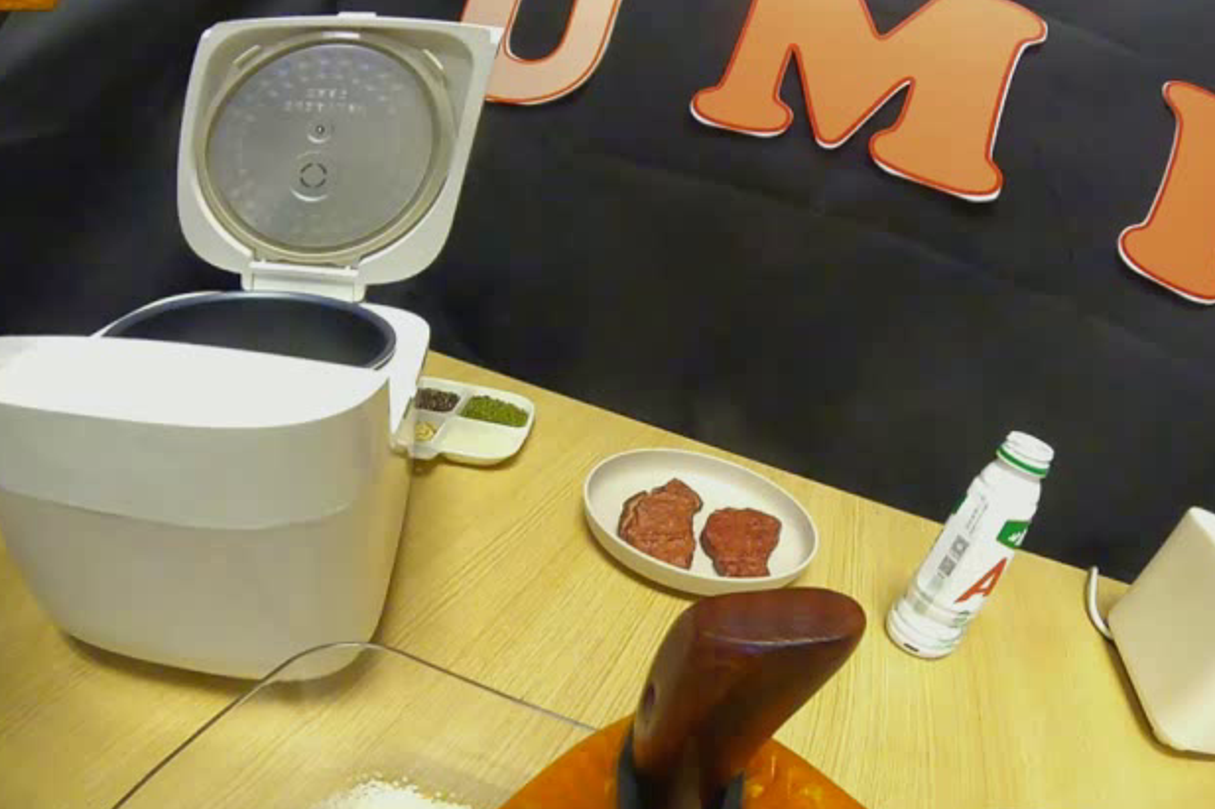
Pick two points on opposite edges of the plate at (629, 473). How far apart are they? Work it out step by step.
Physical size: about 20.7 cm
Edges: (585, 487), (809, 561)
Size in pixels = sqrt((809 - 585)^2 + (561 - 487)^2) = 236 px
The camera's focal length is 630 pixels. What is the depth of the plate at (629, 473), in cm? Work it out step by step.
Depth = focal length * physical size / size in pixels = 630 * 20.7 / 236 = 55.3 cm
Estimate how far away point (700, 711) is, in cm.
7.9
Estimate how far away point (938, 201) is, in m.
0.59
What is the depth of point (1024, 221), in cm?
56.4
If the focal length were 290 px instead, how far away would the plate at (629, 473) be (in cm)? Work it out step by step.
Depth = focal length * physical size / size in pixels = 290 * 20.7 / 236 = 25.4 cm
